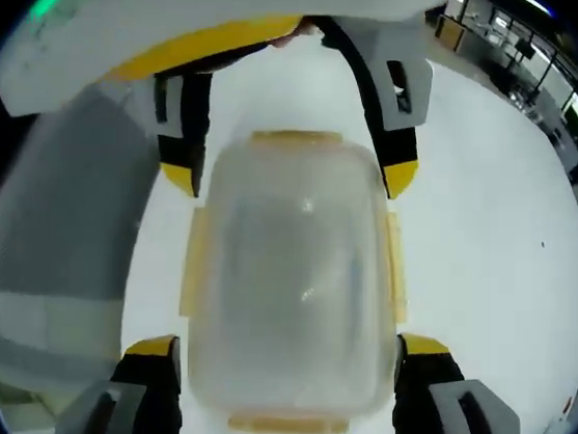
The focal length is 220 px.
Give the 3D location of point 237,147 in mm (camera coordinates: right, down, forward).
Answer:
(-57, -77, 231)

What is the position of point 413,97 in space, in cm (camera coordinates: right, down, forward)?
(5.1, -5.0, 7.0)

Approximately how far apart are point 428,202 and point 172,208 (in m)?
0.267

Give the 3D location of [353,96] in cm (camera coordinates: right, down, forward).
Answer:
(9.2, -17.6, 27.4)

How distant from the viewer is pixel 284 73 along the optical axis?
11.94 inches

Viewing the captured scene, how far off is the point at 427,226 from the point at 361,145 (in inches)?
4.44

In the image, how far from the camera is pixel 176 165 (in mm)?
112

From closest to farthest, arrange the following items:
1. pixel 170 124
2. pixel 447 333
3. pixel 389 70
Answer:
pixel 389 70, pixel 170 124, pixel 447 333

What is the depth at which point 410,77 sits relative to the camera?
0.063 m

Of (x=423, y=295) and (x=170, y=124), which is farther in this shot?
(x=423, y=295)

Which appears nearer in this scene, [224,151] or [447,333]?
[447,333]

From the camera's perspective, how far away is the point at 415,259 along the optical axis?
176 mm

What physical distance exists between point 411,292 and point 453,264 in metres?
0.062

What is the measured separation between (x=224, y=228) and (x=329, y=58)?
1.203ft

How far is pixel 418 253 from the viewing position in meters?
0.178

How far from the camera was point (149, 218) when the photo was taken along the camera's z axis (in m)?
0.201

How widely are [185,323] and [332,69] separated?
411 mm

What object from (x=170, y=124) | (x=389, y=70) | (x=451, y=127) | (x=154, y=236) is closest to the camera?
(x=389, y=70)

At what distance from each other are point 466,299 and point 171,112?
277 millimetres

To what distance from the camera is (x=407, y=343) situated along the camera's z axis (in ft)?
0.251

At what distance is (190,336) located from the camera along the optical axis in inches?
5.97

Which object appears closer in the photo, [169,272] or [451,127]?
[169,272]

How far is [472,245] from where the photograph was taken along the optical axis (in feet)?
0.589
